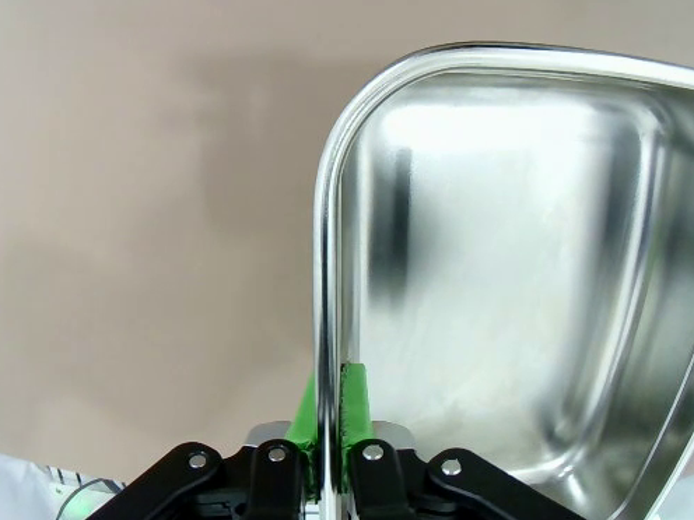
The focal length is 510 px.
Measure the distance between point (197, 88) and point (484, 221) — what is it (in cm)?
20.4

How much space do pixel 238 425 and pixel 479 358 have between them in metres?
0.218

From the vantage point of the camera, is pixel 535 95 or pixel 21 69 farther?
pixel 21 69

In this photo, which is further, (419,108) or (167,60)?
(167,60)

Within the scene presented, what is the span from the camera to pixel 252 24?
299mm

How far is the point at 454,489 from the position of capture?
97 mm

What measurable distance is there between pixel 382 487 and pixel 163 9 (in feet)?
1.040

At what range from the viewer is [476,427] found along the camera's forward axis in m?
0.260

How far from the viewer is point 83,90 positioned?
1.000 ft

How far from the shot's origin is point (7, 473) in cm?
124.7

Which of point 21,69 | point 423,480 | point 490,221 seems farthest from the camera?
point 21,69

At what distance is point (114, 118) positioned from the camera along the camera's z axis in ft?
1.023

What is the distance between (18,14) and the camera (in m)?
0.285

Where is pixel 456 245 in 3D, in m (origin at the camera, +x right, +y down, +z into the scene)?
(0.050, -0.007, 0.226)

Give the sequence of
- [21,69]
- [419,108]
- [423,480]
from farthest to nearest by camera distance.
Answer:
[21,69], [419,108], [423,480]

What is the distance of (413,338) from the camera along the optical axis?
0.783 feet

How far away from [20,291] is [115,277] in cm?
9.1

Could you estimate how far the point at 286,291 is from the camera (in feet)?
1.152

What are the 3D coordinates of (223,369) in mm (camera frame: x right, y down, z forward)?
(-92, 83, 367)

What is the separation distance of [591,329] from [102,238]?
322 millimetres

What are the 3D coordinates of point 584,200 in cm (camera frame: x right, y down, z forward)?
(11.4, -2.8, 22.5)

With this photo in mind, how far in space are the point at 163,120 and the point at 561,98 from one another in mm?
245

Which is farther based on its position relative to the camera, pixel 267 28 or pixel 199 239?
pixel 199 239
